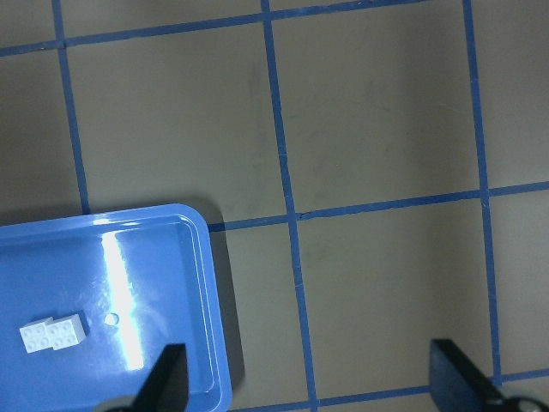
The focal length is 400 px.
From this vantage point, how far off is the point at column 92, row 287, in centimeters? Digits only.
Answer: 48.6
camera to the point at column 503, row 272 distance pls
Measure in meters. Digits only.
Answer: 0.493
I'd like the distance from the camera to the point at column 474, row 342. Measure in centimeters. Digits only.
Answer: 50.0
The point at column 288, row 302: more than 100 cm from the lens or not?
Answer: No.
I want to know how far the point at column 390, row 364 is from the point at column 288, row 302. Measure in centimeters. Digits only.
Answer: 15.1
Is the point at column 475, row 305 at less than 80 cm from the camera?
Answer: Yes.
